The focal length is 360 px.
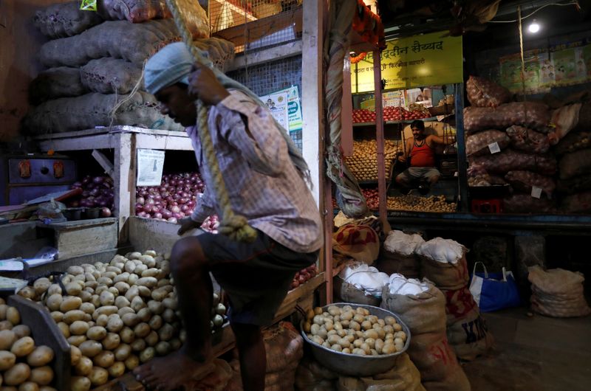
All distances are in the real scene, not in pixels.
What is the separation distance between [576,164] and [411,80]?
3151 millimetres

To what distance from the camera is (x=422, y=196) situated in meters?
7.54

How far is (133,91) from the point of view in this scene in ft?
12.0

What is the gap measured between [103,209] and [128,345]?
175 centimetres

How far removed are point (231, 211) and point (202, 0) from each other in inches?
202

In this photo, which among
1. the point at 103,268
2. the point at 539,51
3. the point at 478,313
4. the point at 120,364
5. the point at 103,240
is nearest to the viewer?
the point at 120,364

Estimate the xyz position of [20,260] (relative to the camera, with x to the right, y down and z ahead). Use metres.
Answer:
(-2.07, 0.49, 2.70)

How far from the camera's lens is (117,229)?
3318 mm

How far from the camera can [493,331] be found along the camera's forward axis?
4.41 metres

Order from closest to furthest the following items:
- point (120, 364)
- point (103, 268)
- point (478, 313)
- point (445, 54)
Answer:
point (120, 364), point (103, 268), point (478, 313), point (445, 54)

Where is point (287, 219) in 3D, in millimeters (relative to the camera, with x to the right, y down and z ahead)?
(-41, 114, 1714)

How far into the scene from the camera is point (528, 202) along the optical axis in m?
6.23

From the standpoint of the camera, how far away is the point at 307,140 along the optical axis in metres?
3.32

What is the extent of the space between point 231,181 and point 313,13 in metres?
2.24

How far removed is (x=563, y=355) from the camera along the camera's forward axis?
12.4ft

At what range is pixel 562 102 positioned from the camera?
6.41 meters

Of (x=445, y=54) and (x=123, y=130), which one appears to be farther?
(x=445, y=54)

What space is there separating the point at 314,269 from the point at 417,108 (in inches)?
215

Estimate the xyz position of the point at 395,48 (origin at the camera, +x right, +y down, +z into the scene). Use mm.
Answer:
(1789, -2634, 6426)

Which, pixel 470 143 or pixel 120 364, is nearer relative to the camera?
pixel 120 364

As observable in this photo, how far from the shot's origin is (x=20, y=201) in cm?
368

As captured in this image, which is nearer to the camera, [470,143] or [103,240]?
[103,240]

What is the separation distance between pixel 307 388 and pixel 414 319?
3.55ft
